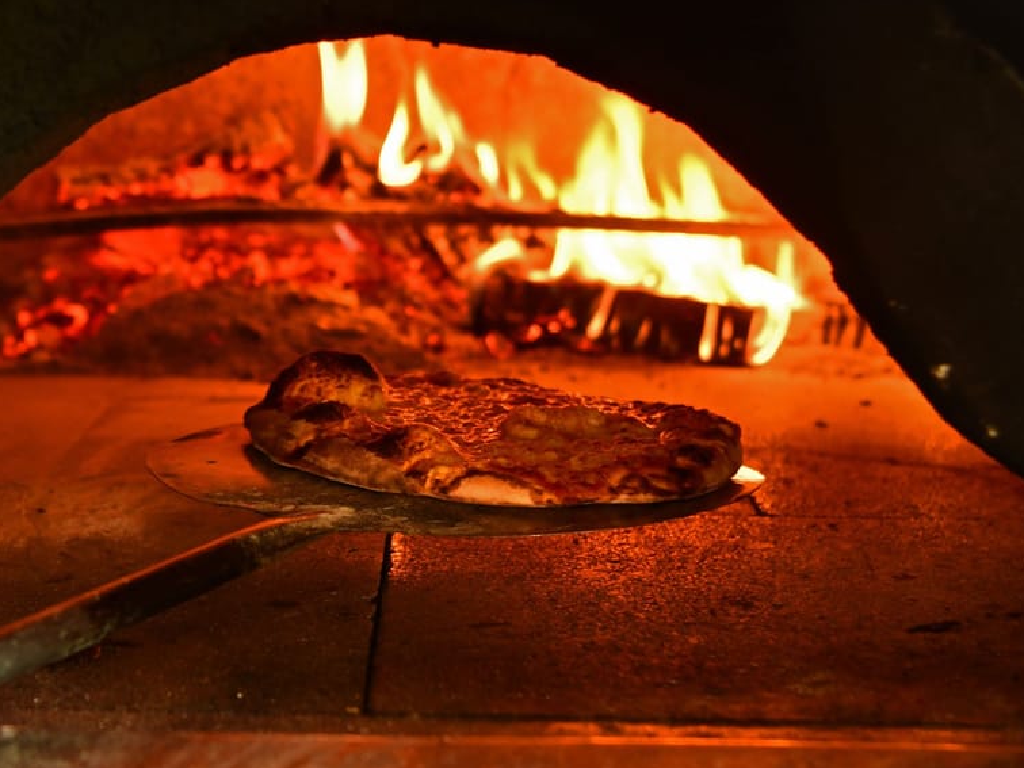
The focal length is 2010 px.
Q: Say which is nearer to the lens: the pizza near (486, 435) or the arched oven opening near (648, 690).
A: the arched oven opening
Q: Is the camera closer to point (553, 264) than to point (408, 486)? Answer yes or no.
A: no
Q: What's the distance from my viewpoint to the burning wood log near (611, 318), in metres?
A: 1.74 metres
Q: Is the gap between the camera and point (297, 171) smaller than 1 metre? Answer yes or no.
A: no
